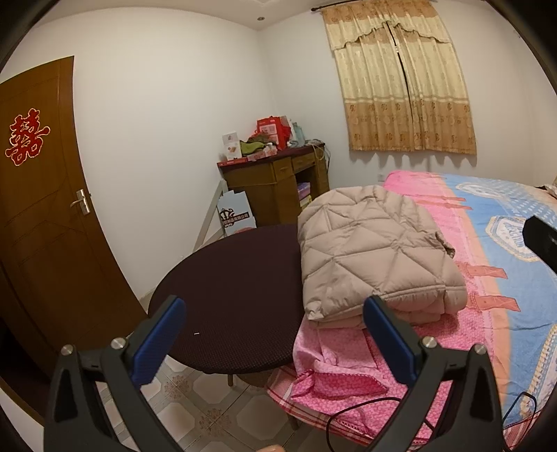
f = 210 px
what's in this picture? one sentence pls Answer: A bedroom seen past black gripper fingers, with a dark round table, a bed with a bulky quilted beige item on it, a cabinet in the corner and a brown door on the left.
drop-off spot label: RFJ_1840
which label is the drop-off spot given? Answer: The drop-off spot is labelled RFJ_1840.
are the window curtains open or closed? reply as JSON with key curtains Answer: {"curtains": "closed"}
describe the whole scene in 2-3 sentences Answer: It's a bedroom with white walls and a tiled floor, with a brown door on the left and a dark round table in front of the bed. The bed has pink and blue covers and a puffy beige quilted item on it. Behind are a wooden cabinet cluttered with boxes and bags, and a window with yellowish curtains.
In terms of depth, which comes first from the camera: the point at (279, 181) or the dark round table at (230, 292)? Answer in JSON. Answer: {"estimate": "dark round table"}
